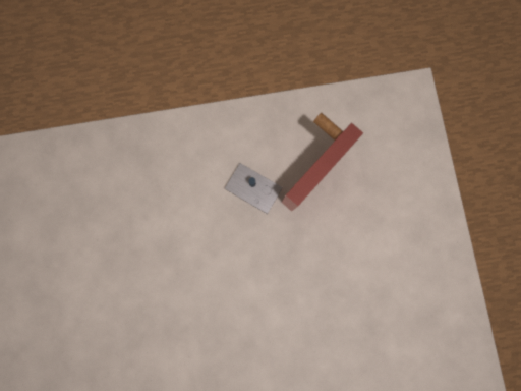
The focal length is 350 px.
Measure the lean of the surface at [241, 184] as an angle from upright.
90°

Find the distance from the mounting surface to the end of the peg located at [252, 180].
0.04 m

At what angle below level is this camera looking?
83°

